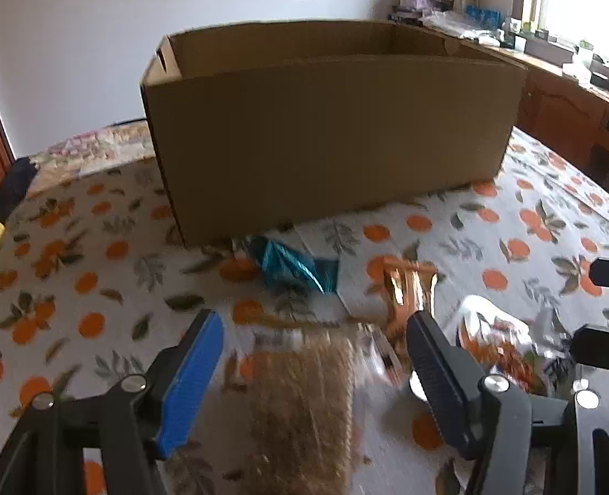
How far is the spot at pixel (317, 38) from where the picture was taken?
0.357 m.
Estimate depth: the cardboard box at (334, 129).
0.202 m.
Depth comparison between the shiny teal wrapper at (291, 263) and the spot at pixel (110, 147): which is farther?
The spot at pixel (110, 147).
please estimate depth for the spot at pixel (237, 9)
1.499 m.
